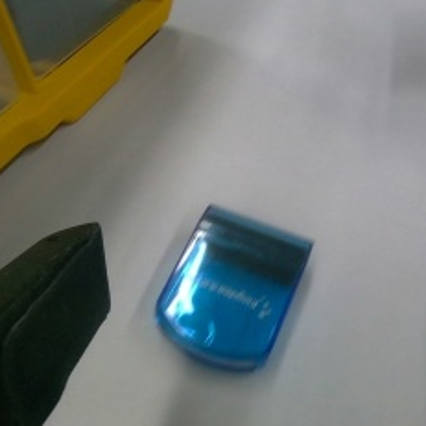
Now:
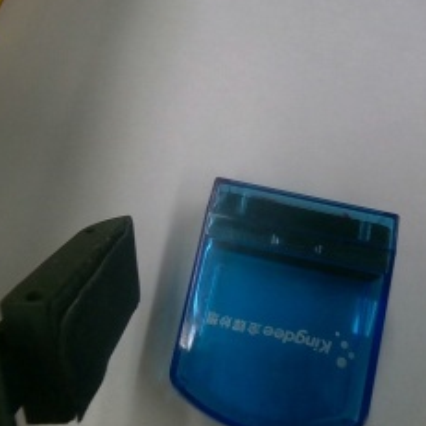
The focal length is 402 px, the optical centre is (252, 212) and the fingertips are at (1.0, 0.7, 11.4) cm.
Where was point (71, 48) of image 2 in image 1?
[136, 129]
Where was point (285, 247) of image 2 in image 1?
[242, 248]
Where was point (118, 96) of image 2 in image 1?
[159, 159]
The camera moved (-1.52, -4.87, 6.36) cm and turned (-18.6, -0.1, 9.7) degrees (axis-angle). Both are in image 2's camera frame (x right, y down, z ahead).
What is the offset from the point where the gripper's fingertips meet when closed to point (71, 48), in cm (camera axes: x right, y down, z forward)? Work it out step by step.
Same point in image 1: (136, 129)
Lens distortion: small
Corrected for the turn = (136, 129) rotated by (18.6, 0.1, -9.7) degrees = (97, 3)
Disparity in y = 3 − 48 = -45 px
Pixels from centre = 3 − 212 = -209 px
Depth = (focal length × move down − pixels from centre × move ahead) ÷ disparity = (402 × (-4.87) − (-209) × 6.36) ÷ (-45) = (-1957.74 − (-1329.24)) ÷ (-45) = -628.5 ÷ (-45) = 14.0 cm
Right of the camera = (x − centre x) × depth ÷ focal length = (71 − 252) × 14.0 ÷ 402 = -6.3 cm
Down from the camera = (y − centre y) × depth ÷ focal length = (48 − 212) × 14.0 ÷ 402 = -5.7 cm
Offset = (right, down, depth) − fingertips = (-6.3, -5.7, 14.0) − (1.0, 0.7, 11.4) = (-7.3, -6.4, 2.6) cm
If I closed now, would that point be between the fingertips? no
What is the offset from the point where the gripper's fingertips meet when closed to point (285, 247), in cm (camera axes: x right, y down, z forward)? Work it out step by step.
Same point in image 1: (242, 248)
Lens distortion: small
Corrected for the turn = (242, 248) rotated by (18.6, 0.1, -9.7) degrees = (238, 117)
Disparity in y = 117 − 247 = -130 px
Pixels from centre = 117 − 212 = -95 px
Depth = (focal length × move down − pixels from centre × move ahead) ÷ disparity = (402 × (-4.87) − (-95) × 6.36) ÷ (-130) = (-1957.74 − (-604.2)) ÷ (-130) = -1353.54 ÷ (-130) = 10.4 cm
Right of the camera = (x − centre x) × depth ÷ focal length = (285 − 252) × 10.4 ÷ 402 = 0.9 cm
Down from the camera = (y − centre y) × depth ÷ focal length = (247 − 212) × 10.4 ÷ 402 = 0.9 cm
Offset = (right, down, depth) − fingertips = (0.9, 0.9, 10.4) − (1.0, 0.7, 11.4) = (-0.1, 0.2, -1.0) cm
If I closed now, would that point be between the fingertips? yes
